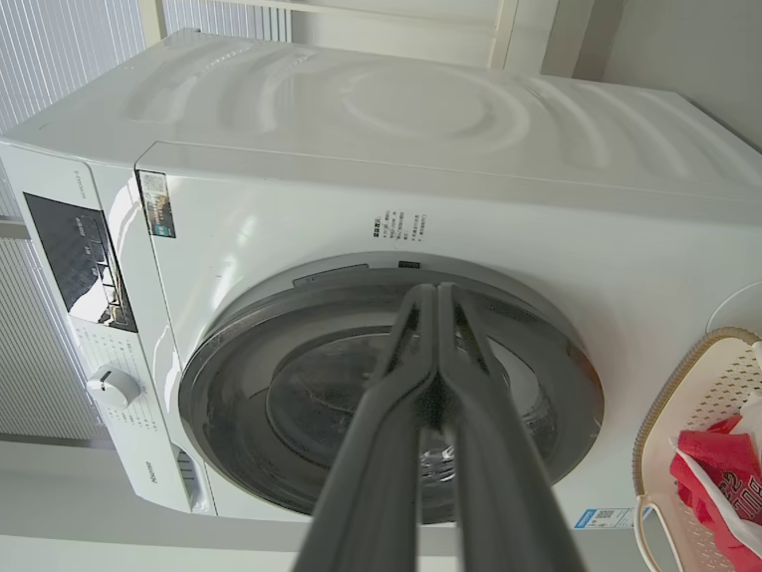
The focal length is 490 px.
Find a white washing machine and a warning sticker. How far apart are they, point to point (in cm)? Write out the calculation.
White washing machine: pixel (265, 181), depth ≈ 43.2 cm
Warning sticker: pixel (154, 191), depth ≈ 43.8 cm
Difference across the image ≈ 10.1 cm
Depth difference = 43.8 − 43.2 = 0.6 cm
Straight-line distance = √(difference across the image² + depth difference²) = √(10.1² + 0.6²) = 10.1 cm
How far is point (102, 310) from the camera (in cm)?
51.9
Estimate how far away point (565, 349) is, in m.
0.485
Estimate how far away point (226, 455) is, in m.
0.581
